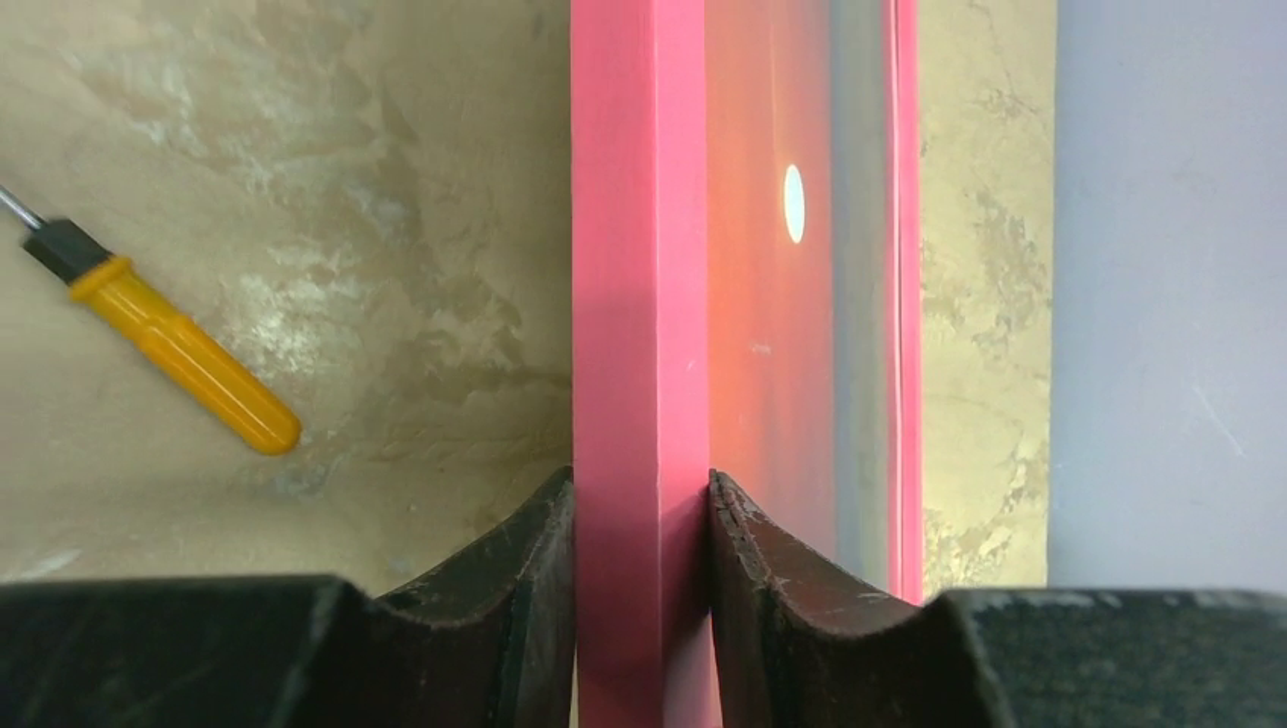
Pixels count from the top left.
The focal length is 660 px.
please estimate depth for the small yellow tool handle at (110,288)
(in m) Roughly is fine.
0.18 m
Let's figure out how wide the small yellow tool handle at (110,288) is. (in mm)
16 mm
